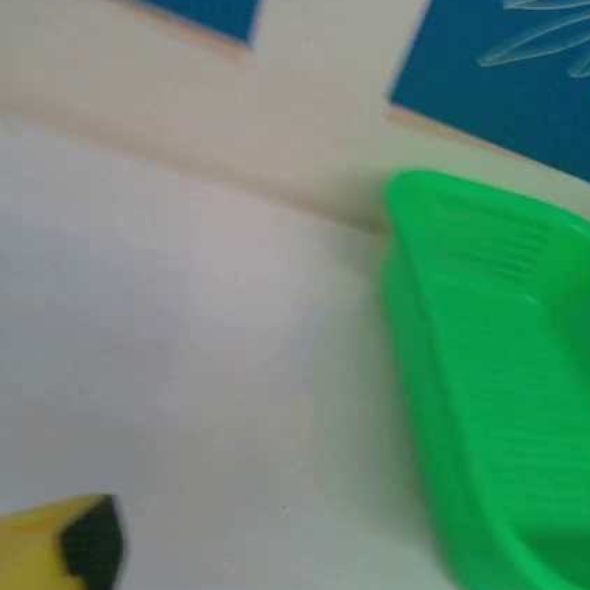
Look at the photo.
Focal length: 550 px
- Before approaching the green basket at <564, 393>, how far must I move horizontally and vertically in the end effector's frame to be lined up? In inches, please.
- Shift 7.0 in to the right and 7.9 in down.
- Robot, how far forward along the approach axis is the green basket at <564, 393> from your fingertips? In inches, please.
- Around 13.4 in to go.
